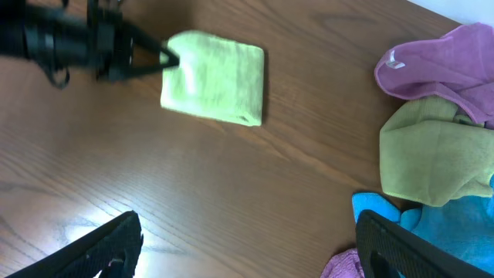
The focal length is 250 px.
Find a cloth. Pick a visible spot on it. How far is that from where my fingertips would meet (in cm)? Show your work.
Where the fingertips would meet: pixel (244, 229), depth ≈ 9.5 cm
Cloth: pixel (213, 86), depth ≈ 36.7 cm
Forward = object depth − fingertip depth = 36.7 − 9.5 = 27.2 cm
Right of the fingertips ≈ -4.6 cm
Down from the fingertips ≈ -11.0 cm
Straight-line distance = √(forward² + right² + down²) = √(27.2² + (-4.6)² + (-11.0)²) = 29.7 cm
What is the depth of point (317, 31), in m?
0.421
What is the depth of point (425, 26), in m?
0.436
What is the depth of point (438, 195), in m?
0.337
